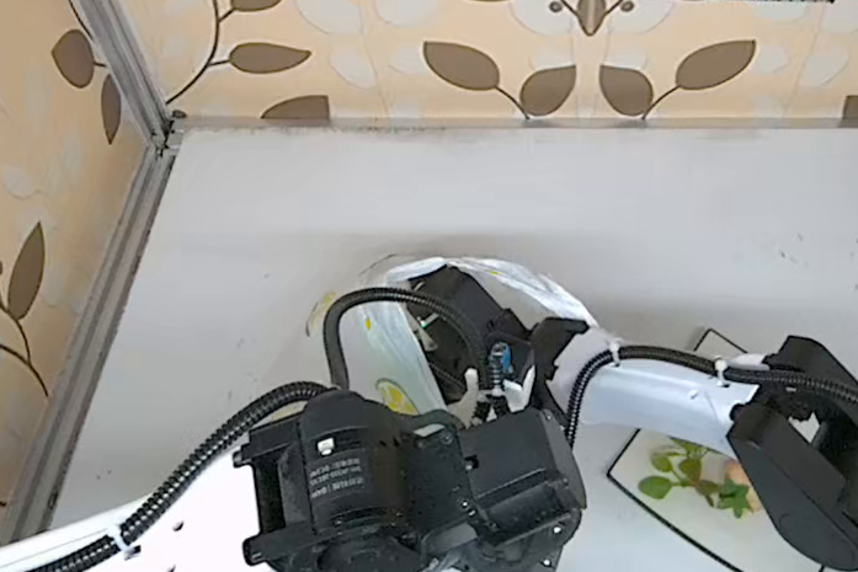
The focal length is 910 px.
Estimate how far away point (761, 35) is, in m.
1.16
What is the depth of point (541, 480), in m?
0.46
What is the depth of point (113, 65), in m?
1.17
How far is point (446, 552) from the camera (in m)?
0.47
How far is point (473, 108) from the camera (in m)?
1.25
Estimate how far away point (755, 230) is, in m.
1.21
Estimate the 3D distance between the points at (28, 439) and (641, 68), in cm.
85.0
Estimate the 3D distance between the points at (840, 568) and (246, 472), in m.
0.38
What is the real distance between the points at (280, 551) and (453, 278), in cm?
38.0
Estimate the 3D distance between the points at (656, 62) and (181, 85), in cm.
64.4
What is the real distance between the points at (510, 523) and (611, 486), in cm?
44.7
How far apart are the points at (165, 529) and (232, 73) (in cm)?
88.9
